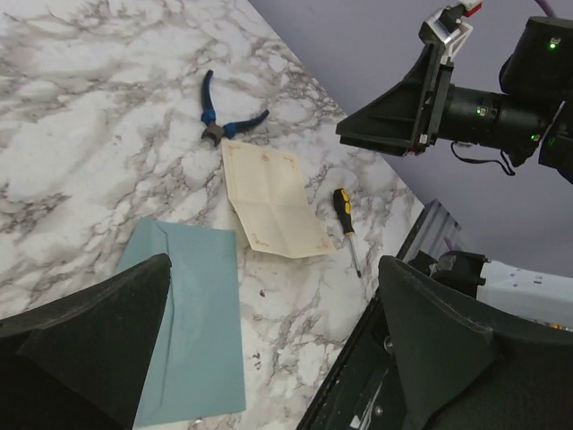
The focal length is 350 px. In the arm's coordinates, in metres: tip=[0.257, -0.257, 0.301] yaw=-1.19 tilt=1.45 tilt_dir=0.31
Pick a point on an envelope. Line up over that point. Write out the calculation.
Envelope: pixel (195, 376)
Going straight down, the gripper lands at: (136, 364)
Offset right in the picture ≈ 0.063 m
Offset up in the picture ≈ -0.006 m
Picture right, in the arm's axes = (cos(yaw), sin(yaw)) = (cos(-1.19), sin(-1.19)) = (0.372, -0.928)
Picture up, in the arm's axes = (-sin(yaw), cos(yaw)) = (0.928, 0.372)
Move = offset right × picture right + offset up × picture up = 0.063 × (0.372, -0.928) + (-0.006) × (0.928, 0.372) = (0.018, -0.061) m
New position = tip + move = (0.257, -0.257) + (0.018, -0.061) = (0.275, -0.318) m
Length of the move = √(0.018² + (-0.061)²) = 0.064 m
Lined up to begin with (within 0.02 m)? 0.064 ≥ 0.02, so no
